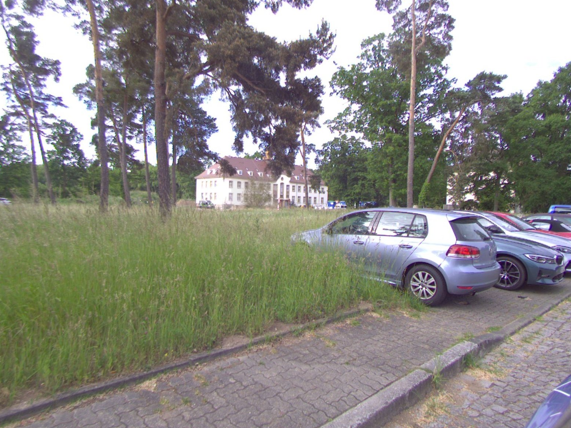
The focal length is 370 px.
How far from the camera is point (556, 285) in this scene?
771cm

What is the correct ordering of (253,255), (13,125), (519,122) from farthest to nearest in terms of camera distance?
(519,122) → (13,125) → (253,255)

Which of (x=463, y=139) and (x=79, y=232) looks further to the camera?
(x=463, y=139)

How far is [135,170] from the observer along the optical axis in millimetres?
52731

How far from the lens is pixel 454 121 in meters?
52.2

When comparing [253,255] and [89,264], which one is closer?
[89,264]

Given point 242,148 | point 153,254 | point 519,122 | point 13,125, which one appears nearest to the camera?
point 153,254

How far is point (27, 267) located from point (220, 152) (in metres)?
9.52

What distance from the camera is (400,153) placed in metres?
56.3

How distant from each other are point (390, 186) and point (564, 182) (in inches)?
1213

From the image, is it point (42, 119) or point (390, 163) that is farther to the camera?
point (390, 163)

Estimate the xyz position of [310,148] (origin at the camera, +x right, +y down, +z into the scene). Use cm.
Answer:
(446, -1132, 6579)

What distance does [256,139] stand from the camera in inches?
533

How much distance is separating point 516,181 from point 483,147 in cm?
1766

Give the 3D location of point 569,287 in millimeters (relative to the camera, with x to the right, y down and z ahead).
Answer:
(5675, 1409, 7579)

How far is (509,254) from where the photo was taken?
733 cm

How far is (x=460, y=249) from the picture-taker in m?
5.59

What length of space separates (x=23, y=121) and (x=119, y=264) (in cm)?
5263

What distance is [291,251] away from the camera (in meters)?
5.41

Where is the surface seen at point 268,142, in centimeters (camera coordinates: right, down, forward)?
(-56, -223, 1185)

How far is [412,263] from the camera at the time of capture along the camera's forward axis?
6115 millimetres

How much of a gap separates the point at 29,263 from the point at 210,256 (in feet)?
5.92

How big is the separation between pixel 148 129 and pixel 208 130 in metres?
40.3
